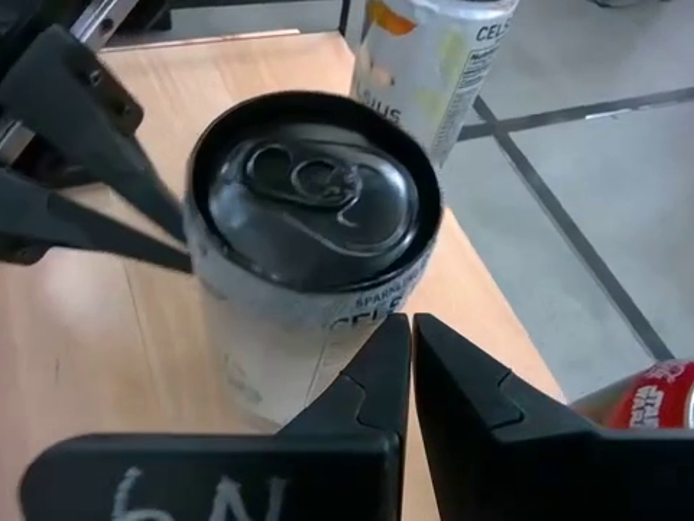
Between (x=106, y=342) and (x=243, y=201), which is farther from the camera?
(x=106, y=342)

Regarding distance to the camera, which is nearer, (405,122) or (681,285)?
(405,122)

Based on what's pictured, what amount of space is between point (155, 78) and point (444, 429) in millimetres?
325

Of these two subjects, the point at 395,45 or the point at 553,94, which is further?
the point at 553,94

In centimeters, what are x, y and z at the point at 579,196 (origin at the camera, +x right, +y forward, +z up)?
(88.1, 172.7, 24.4)

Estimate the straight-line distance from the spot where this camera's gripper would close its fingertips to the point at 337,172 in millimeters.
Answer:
42

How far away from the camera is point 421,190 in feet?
0.37

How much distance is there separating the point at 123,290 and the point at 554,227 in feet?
5.04

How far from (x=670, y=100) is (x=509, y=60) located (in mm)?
834

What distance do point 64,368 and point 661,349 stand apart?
5.337 ft

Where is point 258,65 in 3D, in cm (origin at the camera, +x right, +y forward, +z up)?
(-6.5, 34.7, 14.3)

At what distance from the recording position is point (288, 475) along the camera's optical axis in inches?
1.43

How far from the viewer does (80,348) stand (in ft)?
1.21

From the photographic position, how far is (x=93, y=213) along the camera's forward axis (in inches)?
5.79

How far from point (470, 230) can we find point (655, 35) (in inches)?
77.92

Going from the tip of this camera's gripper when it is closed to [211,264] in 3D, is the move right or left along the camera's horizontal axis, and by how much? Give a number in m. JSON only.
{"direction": "left", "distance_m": 0.046}

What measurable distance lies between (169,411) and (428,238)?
0.31 m

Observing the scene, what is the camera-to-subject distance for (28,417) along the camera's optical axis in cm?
33.9

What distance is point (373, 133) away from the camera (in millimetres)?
116

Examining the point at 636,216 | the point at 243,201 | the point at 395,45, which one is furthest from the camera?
the point at 636,216

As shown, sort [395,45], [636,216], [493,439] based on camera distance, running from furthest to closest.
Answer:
[636,216] > [395,45] > [493,439]

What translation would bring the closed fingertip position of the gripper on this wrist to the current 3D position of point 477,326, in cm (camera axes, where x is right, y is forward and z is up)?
(5.8, 15.5, -2.0)

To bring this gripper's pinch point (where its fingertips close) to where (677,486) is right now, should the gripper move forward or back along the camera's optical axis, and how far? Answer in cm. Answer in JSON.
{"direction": "back", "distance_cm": 7.3}

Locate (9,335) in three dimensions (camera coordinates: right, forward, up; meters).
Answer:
(-0.253, 0.365, -0.056)

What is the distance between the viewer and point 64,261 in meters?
0.40

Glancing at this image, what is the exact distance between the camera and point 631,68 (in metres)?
2.26

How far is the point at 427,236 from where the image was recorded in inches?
4.14
